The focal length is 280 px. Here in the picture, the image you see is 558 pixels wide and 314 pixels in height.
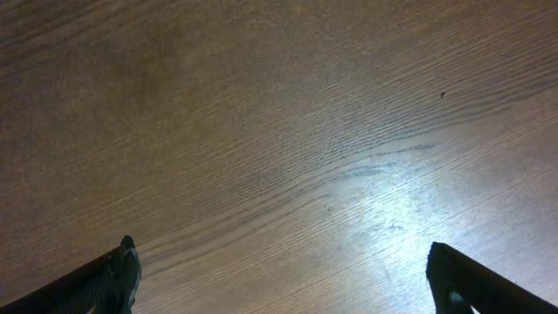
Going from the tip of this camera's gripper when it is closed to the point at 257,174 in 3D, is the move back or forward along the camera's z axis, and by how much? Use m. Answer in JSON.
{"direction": "forward", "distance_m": 0.120}

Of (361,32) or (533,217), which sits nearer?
(361,32)

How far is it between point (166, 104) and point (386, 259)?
0.23 meters

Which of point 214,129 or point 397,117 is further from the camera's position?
point 397,117

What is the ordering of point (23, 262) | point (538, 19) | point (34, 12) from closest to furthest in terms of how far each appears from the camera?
point (34, 12), point (23, 262), point (538, 19)

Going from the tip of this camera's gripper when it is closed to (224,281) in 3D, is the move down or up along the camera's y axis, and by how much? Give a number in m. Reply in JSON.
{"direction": "down", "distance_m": 0.069}

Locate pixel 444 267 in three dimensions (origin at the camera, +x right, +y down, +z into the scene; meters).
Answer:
(0.051, 0.034, 0.085)

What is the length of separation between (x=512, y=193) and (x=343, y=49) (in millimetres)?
215

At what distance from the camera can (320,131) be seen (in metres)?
0.21

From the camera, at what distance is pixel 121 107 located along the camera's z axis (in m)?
0.19

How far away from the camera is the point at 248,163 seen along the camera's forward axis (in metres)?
0.21

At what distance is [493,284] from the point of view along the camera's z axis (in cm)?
6.7

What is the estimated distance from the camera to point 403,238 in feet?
0.83

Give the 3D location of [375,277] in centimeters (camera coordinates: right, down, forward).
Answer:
(9.1, 11.2, 26.0)

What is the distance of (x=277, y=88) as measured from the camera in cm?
20.1

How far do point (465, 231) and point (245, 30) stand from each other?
26.4 cm

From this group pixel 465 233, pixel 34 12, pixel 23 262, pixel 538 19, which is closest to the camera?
pixel 34 12

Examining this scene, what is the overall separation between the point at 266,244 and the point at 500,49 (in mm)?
245

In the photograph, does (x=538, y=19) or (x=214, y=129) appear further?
(x=538, y=19)

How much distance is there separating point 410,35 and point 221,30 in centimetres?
13.8

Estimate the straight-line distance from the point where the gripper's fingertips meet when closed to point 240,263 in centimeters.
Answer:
15.0

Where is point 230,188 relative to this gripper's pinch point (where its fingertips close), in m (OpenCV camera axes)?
(-0.034, -0.010, 0.119)

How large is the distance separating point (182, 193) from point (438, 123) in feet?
0.69

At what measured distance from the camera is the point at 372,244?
0.819ft

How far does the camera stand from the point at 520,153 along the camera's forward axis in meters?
0.25

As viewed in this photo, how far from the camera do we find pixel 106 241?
0.680 ft

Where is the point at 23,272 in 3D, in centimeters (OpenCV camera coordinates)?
(-18.3, 8.4, 20.3)
